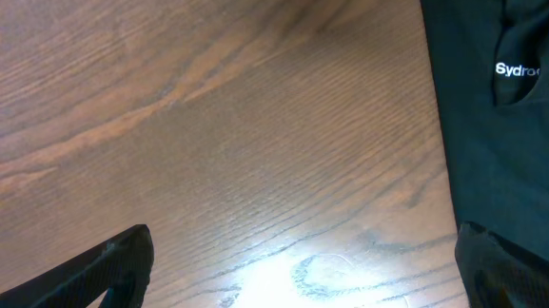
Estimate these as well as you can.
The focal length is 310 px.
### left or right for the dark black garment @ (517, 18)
Right

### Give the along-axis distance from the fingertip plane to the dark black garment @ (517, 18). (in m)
0.206 m

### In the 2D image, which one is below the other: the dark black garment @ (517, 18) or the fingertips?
The fingertips

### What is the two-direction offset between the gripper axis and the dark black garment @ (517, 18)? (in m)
Right 0.181 m, up 0.054 m

